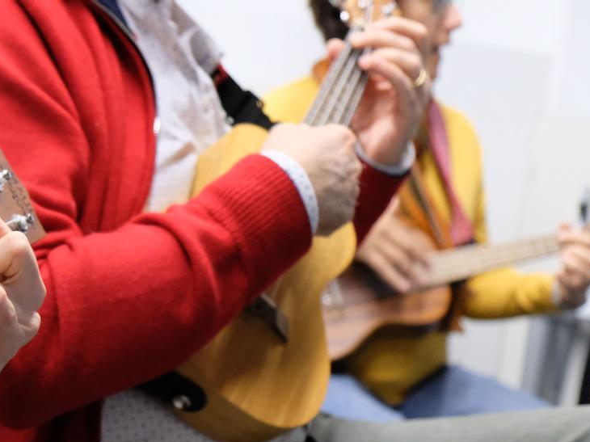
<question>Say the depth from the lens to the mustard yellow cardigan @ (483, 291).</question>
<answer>156.8 centimeters.</answer>
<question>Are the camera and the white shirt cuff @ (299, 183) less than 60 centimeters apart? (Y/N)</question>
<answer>N.</answer>
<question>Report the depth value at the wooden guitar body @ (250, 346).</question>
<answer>97.8 centimeters.</answer>
